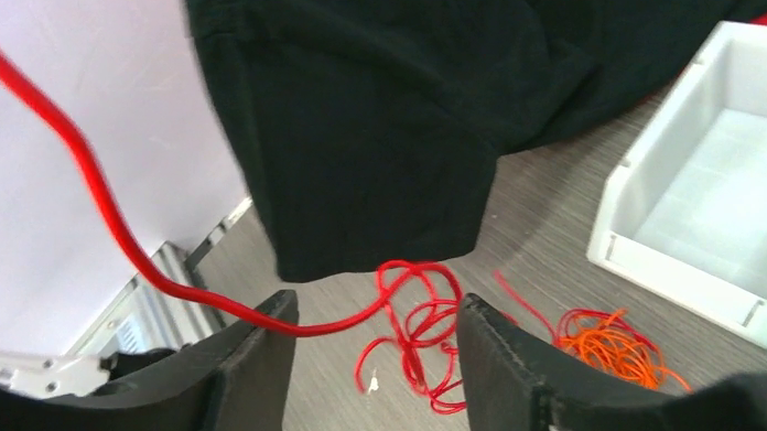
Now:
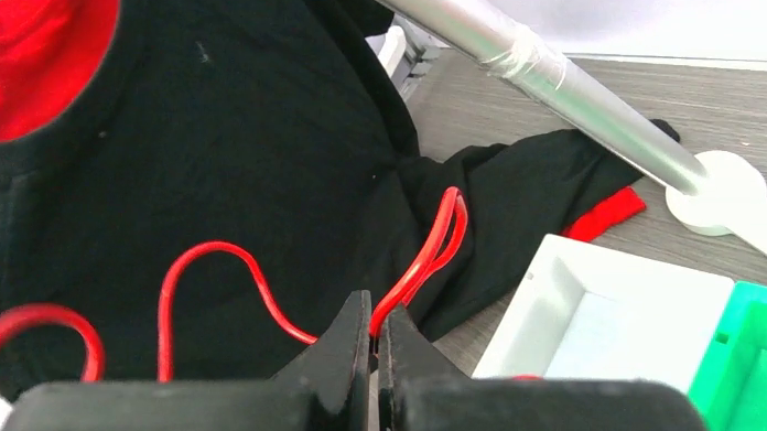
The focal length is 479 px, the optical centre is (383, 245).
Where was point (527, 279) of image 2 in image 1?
[694, 64]
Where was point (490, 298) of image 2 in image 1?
[621, 106]
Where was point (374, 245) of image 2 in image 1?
[503, 37]
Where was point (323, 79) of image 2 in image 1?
out of view
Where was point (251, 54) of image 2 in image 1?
out of view
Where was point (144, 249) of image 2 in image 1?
out of view
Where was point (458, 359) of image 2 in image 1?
[568, 173]
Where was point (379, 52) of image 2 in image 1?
out of view
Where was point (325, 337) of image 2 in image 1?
on the gripper
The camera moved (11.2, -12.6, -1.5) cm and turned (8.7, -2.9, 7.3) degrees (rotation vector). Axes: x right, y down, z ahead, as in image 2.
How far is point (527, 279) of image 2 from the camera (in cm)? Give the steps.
In image 1: (694, 64)
Lens distortion: small
Without the rotation = (694, 64) rotated by (-8.7, 2.9, -7.3) degrees = (692, 100)
Shift in y = 100 − 279 = -179 px
Pixels from centre = 100 − 245 = -145 px
Depth = (focal length × move down − pixels from centre × move ahead) / shift = (479 × (-12.6) − (-145) × (-1.5)) / (-179) = (-6035.4 − 217.5) / (-179) = -6252.9 / (-179) = 34.9 cm
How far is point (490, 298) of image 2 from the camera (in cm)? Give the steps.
In image 1: (621, 106)
Lens distortion: small
Without the rotation = (621, 106) rotated by (-8.7, 2.9, -7.3) degrees = (628, 150)
Shift in y = 150 − 298 = -148 px
Pixels from centre = 150 − 245 = -95 px
Depth = (focal length × move down − pixels from centre × move ahead) / shift = (479 × (-12.6) − (-95) × (-1.5)) / (-148) = (-6035.4 − 142.5) / (-148) = -6177.9 / (-148) = 41.7 cm
